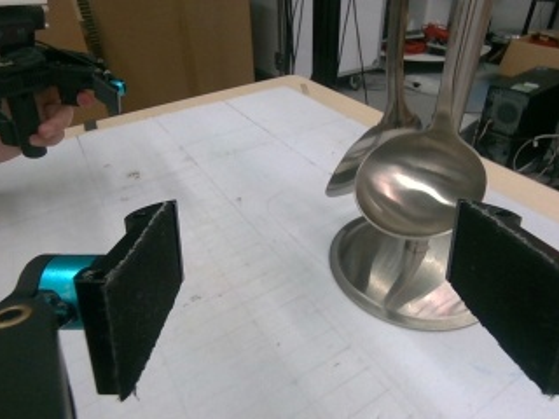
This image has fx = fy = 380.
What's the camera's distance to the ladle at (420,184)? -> 21.3 cm
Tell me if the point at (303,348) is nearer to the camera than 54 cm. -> yes
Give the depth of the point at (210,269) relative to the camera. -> 34.2 cm
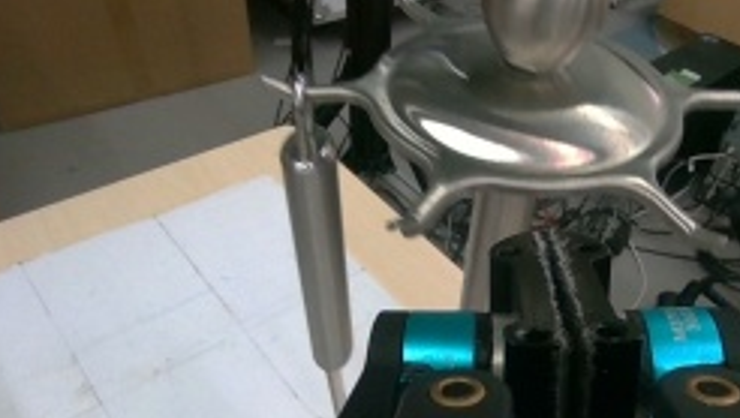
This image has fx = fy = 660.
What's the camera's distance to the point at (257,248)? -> 69.1 cm
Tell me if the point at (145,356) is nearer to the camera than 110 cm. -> yes
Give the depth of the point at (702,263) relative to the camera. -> 155.5 cm
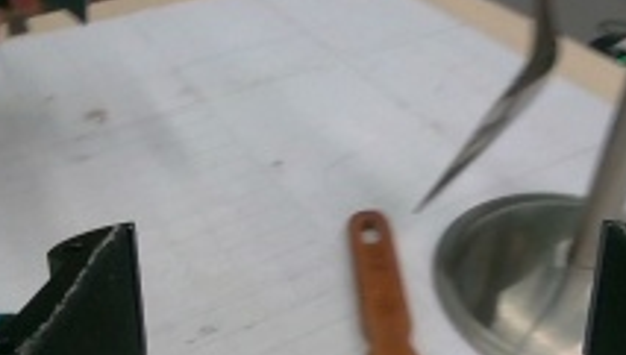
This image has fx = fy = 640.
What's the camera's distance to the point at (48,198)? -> 40.5 cm
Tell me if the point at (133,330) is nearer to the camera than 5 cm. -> no
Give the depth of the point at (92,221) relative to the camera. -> 38.3 cm
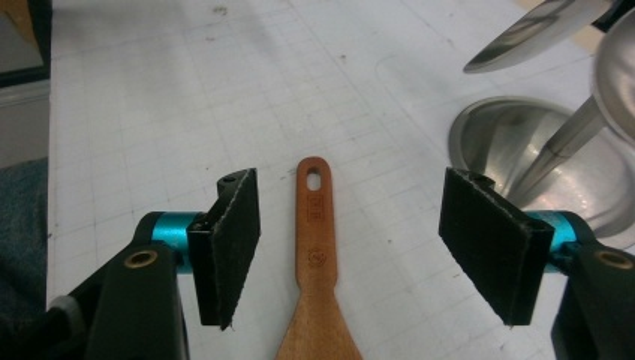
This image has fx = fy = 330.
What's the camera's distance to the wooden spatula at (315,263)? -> 19.2 cm
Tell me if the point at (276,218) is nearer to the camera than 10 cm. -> no
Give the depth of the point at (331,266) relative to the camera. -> 19.1 cm
